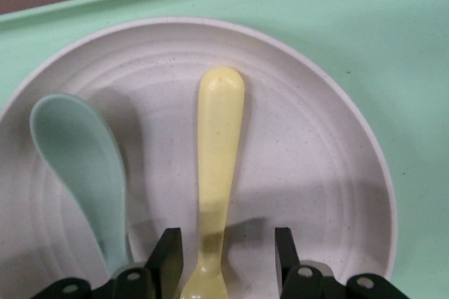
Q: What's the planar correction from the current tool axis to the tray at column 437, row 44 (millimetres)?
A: 103 right and 98 up
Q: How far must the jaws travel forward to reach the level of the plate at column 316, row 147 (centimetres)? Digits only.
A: 1.0
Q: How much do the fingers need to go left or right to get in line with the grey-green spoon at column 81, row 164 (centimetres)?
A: 7.0 left
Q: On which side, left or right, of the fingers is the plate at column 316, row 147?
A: right
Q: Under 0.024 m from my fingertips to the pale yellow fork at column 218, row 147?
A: no
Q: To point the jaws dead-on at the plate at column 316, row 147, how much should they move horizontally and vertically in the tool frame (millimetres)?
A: 45 right and 46 up
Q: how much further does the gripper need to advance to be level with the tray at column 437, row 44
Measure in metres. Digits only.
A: 0.008
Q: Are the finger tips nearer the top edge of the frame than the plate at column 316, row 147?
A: no
